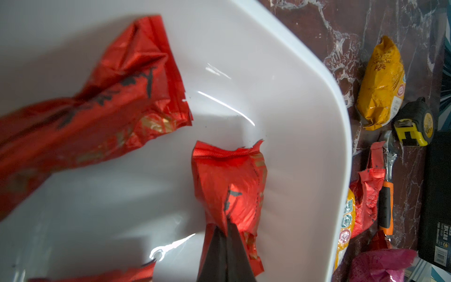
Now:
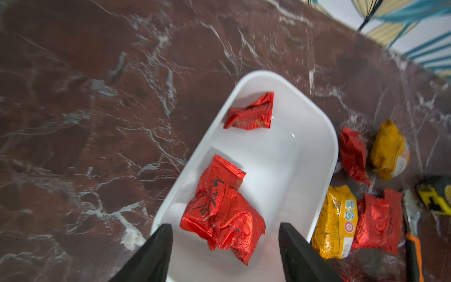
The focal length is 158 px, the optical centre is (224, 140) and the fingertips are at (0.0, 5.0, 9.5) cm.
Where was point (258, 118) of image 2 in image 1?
[149, 114]
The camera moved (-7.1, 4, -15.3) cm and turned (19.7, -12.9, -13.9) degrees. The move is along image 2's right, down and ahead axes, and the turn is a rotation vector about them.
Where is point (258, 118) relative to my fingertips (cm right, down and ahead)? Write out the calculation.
Match in image 1: (149, 114)
Lens distortion: small
Corrected for the turn = (149, 114) rotated by (-19.7, 12.9, 13.9) degrees = (191, 157)
Disparity in x = 191 - 258 = -67 px
Pixels from centre = 191 - 224 = -33 px
Depth = (focal length * move right - pixels from centre * move ahead) / disparity = (158 * (-7.1) - (-33) * (-15.3)) / (-67) = (-1121.8 - 504.9) / (-67) = -1626.7 / (-67) = 24.3 cm
Right of the camera ≈ 5.2 cm
Down from the camera ≈ -3.1 cm
From the fingertips = (right, down, depth) - fingertips = (5.2, -3.1, 24.3) - (0.0, 5.0, 9.5) = (5.2, -8.1, 14.8) cm
Between the fingers? no
